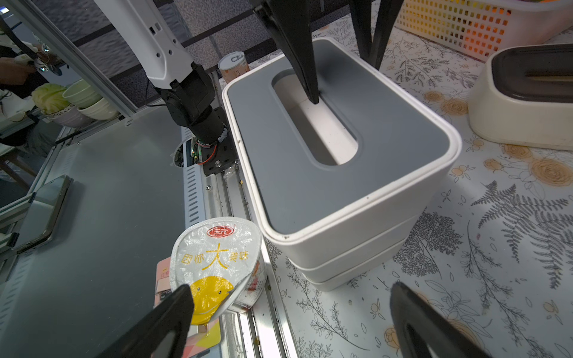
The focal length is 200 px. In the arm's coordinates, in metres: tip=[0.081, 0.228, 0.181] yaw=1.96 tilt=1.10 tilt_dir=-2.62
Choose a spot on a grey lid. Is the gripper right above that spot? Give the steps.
Grey lid: at (305, 189)
Going straight down, the gripper lands at: (326, 318)
Offset right in the picture ~ 0.009 m, after correcting for the viewing angle (in raw pixels, the point is left of the landing spot)
Offset up in the picture ~ 0.051 m
Picture right, in the arm's axes = (cos(yaw), sin(yaw)) = (cos(1.96), sin(1.96)) = (-0.379, 0.925)
Picture up, in the arm's axes = (-sin(yaw), cos(yaw)) = (-0.925, -0.379)
Move = offset right * picture right + offset up * picture up = 0.009 * (-0.379, 0.925) + 0.051 * (-0.925, -0.379) = (-0.051, -0.011) m
Target = tip + move = (0.081, 0.228) + (-0.051, -0.011) = (0.030, 0.217) m
Distance to move = sqrt((-0.051)**2 + (-0.011)**2) = 0.052 m
Lined up (within 0.02 m)? 0.052 >= 0.02, so no
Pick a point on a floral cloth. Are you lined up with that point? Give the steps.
Floral cloth: at (484, 259)
Going straight down, the gripper lands at: (326, 318)
Offset right in the picture ~ 0.181 m
Offset up in the picture ~ 0.051 m
Picture right, in the arm's axes = (cos(yaw), sin(yaw)) = (cos(1.96), sin(1.96)) = (-0.379, 0.925)
Picture up, in the arm's axes = (-sin(yaw), cos(yaw)) = (-0.925, -0.379)
Move = offset right * picture right + offset up * picture up = 0.181 * (-0.379, 0.925) + 0.051 * (-0.925, -0.379) = (-0.116, 0.148) m
Target = tip + move = (0.081, 0.228) + (-0.116, 0.148) = (-0.035, 0.376) m
Distance to move = sqrt((-0.116)**2 + 0.148**2) = 0.188 m
Lined up (within 0.02 m)? 0.188 >= 0.02, so no
